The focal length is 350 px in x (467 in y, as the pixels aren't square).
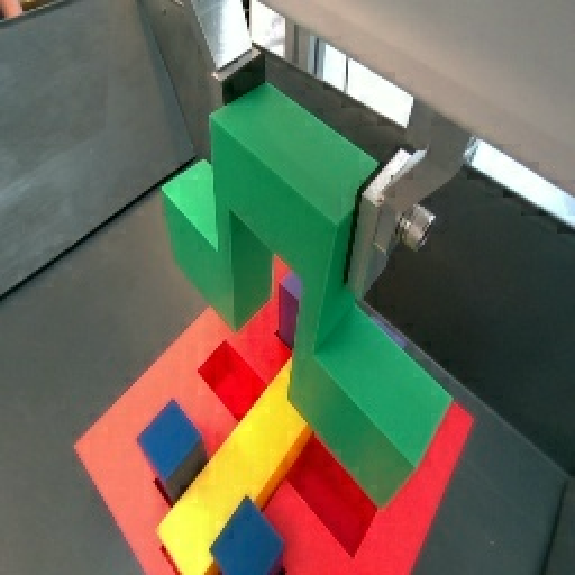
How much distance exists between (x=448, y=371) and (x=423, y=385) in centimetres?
25.7

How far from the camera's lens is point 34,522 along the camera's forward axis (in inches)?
11.51

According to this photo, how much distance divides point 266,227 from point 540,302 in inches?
10.79

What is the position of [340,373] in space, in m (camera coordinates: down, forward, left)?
(0.027, 0.147, -0.025)

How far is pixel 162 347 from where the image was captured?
14.89 inches

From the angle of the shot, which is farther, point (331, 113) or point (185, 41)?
point (185, 41)

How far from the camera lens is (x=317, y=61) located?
438 millimetres

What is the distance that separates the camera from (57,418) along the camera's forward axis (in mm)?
336

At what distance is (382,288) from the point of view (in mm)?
394

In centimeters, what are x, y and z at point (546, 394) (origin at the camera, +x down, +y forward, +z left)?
(7.2, 31.1, -23.8)

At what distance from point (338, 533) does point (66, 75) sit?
0.511 m

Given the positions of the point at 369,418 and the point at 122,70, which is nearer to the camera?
the point at 369,418

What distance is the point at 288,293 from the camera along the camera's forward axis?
282mm

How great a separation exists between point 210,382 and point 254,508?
143 millimetres

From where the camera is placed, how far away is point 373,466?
148mm

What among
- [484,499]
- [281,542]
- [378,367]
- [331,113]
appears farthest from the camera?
[331,113]

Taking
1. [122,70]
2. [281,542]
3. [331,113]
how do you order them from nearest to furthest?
[281,542] → [331,113] → [122,70]

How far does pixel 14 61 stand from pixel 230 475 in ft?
1.501

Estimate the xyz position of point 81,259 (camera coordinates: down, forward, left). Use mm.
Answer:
(-26, 436, 250)

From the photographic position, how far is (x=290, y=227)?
0.407ft

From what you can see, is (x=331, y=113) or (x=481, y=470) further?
(x=331, y=113)

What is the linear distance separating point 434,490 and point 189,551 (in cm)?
17.7

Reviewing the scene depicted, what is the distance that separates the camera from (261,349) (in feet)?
1.040
